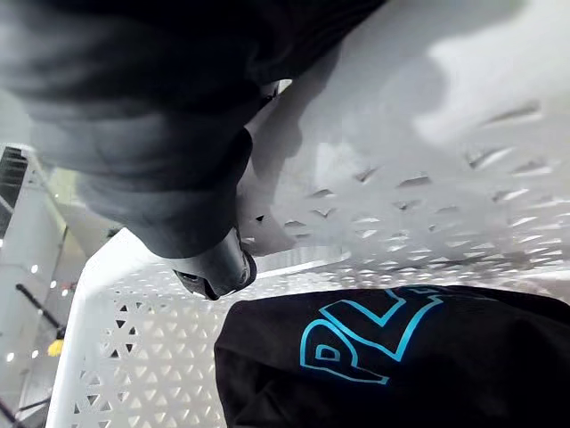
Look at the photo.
3D dist pixel <133, 397> to pixel <50, 119>: 0.206m
pixel <225, 239> z-depth: 0.067m
far object pixel <390, 351> vs pixel <133, 397>: pixel <133, 397>
less depth (pixel <390, 303> vs pixel <252, 141>): pixel <252, 141>
depth at pixel <50, 119>: 0.043m
